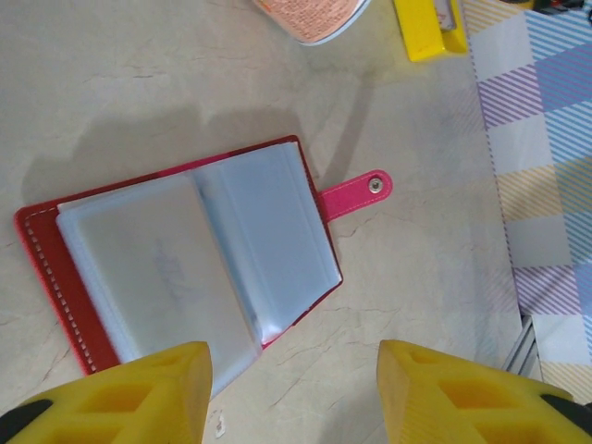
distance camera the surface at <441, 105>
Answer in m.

0.461 meters

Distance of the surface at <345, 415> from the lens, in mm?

239 millimeters

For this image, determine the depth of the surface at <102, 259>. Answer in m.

0.131 meters

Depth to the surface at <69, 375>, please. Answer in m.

0.130 meters

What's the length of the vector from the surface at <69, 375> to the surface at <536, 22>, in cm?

79.8 centimeters

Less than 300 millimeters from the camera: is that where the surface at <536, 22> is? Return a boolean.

false

